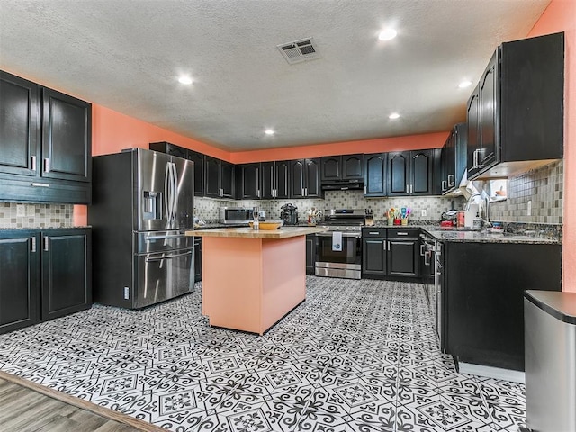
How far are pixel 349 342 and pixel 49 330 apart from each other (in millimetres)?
2858

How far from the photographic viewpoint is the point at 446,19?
2.15m

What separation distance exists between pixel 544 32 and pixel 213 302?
3488 mm

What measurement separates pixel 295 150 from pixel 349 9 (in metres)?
4.28

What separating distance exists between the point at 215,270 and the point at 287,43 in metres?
2.17

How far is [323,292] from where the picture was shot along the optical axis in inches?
166

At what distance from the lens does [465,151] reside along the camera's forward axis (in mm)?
3432

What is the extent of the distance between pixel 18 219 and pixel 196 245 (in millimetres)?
2115

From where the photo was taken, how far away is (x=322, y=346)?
2.45 metres

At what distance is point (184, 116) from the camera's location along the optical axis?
4.30m

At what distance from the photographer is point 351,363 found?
217 cm

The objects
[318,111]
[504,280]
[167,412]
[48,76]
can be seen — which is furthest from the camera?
[318,111]

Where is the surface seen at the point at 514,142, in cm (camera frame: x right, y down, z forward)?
(147, -48, 190)

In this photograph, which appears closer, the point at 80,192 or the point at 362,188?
the point at 80,192

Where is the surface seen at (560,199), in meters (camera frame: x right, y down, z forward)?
(1.76, -0.11, 1.89)

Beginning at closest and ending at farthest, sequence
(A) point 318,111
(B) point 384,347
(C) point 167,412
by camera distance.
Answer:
1. (C) point 167,412
2. (B) point 384,347
3. (A) point 318,111

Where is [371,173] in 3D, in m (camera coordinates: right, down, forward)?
(1.57, -0.80, 5.48)

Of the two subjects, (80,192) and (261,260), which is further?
(80,192)

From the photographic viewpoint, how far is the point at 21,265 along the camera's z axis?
2.85m

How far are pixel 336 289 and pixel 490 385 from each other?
2601 millimetres

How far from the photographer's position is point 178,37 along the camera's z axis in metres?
2.37

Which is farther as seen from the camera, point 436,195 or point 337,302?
point 436,195

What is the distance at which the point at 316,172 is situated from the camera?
5875mm
